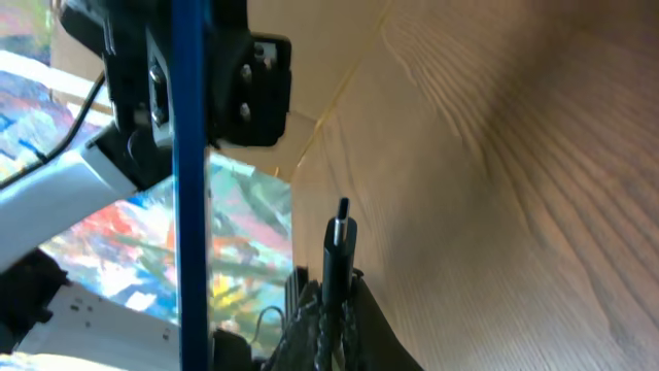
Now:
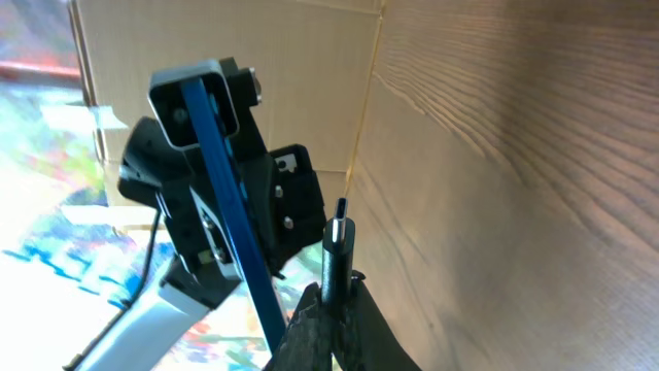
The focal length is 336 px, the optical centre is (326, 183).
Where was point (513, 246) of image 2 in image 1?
[455, 230]
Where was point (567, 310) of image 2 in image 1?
[483, 295]
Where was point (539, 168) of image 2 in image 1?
[507, 165]
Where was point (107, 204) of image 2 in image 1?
[49, 63]
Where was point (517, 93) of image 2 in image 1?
[514, 89]
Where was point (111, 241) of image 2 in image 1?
[44, 106]
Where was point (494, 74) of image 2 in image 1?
[500, 65]
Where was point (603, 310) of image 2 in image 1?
[514, 302]
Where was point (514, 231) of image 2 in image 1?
[462, 216]
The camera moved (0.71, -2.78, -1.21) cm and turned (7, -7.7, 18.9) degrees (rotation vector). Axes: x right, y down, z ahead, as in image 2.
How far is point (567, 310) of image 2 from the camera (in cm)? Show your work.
In image 1: (483, 295)
Lens distortion: small
With the camera's turn undone = (483, 295) rotated by (-7, 7.7, -18.9) degrees = (590, 280)
Disparity in y = 280 - 310 = -30 px
Pixels from centre = 280 - 183 = 97 px
Depth = (focal length * move down - pixels from centre * move ahead) / disparity = (336 * (-2.78) - 97 * (-1.21)) / (-30) = (-934.08 - (-117.37)) / (-30) = -816.71 / (-30) = 27.2 cm
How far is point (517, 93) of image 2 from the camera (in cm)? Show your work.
In image 1: (514, 89)
Lens distortion: small
With the camera's turn undone = (514, 89) rotated by (-7, 7.7, -18.9) degrees = (532, 61)
Disparity in y = 61 - 93 = -32 px
Pixels from centre = 61 - 183 = -122 px
Depth = (focal length * move down - pixels from centre * move ahead) / disparity = (336 * (-2.78) - (-122) * (-1.21)) / (-32) = (-934.08 - 147.62) / (-32) = -1081.7 / (-32) = 33.8 cm
